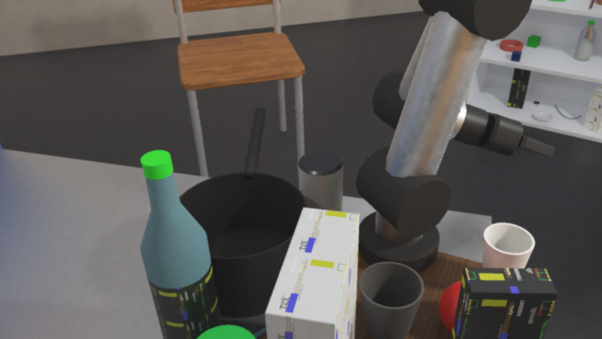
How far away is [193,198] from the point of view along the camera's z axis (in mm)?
838

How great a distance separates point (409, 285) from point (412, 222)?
9.3 centimetres

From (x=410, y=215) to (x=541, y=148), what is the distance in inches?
11.76

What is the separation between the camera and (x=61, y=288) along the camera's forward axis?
822 millimetres

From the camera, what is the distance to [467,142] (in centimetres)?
89.6

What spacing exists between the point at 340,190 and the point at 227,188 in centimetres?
18.7

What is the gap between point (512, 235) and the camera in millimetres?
776

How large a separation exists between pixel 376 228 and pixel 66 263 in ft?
1.637

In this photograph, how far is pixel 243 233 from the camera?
2.973 feet

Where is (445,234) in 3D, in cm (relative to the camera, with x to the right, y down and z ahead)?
(24.1, 10.8, 89.7)

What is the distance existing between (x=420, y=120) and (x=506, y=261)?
22.4 cm

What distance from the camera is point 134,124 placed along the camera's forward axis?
8.420 ft

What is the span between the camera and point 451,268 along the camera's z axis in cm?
83.0

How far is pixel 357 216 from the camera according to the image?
60.3 cm

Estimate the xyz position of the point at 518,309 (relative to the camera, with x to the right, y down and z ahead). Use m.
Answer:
(0.226, 0.146, 0.561)

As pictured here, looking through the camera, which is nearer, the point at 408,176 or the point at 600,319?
the point at 408,176

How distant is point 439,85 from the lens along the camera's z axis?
0.702 metres

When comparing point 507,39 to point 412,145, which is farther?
point 507,39

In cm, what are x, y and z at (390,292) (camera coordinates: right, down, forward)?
(12.3, 16.9, 74.6)

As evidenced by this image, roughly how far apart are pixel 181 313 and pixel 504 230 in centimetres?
46.4

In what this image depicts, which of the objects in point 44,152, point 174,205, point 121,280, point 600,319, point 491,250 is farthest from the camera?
point 44,152

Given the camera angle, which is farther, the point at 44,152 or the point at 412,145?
the point at 44,152

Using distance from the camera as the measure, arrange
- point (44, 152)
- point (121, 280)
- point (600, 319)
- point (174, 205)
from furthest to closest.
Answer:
point (44, 152), point (600, 319), point (121, 280), point (174, 205)
